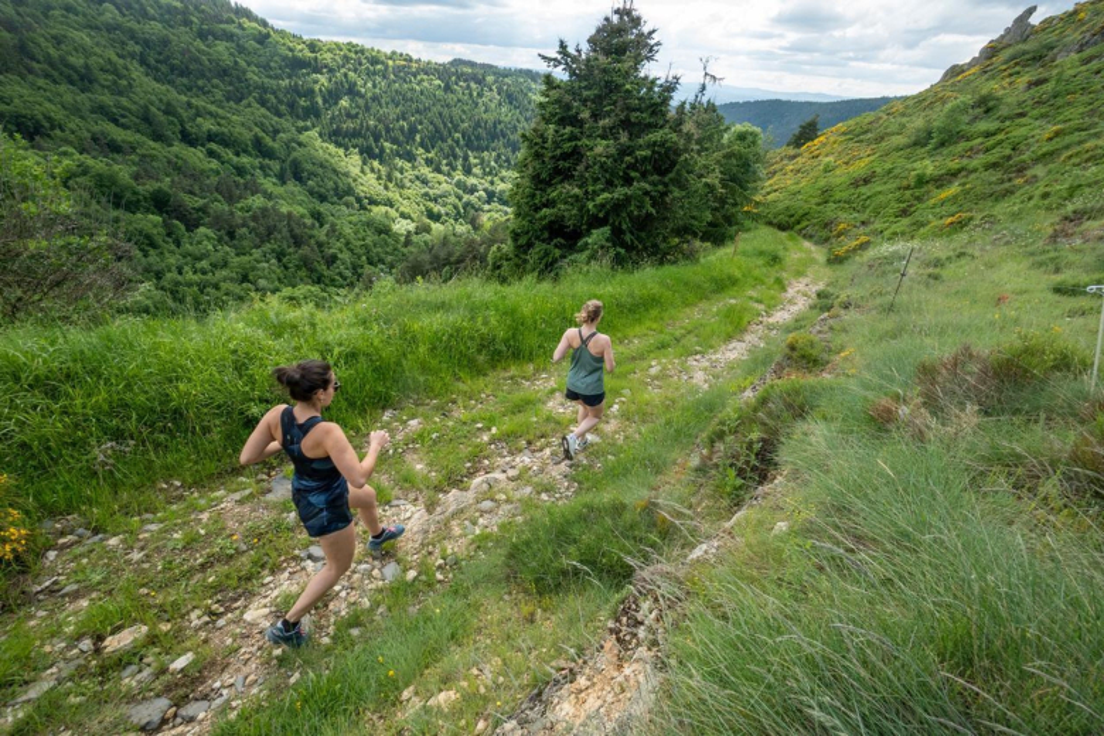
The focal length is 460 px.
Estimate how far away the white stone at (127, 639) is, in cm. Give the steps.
Edges: (101, 650), (148, 628)
Real size: about 36.4 cm
Apparent size = sqrt((148 - 101)^2 + (650 - 628)^2) = 52 px
Depth = focal length * real size / apparent size = 460 * 36.4 / 52 = 322.0 cm
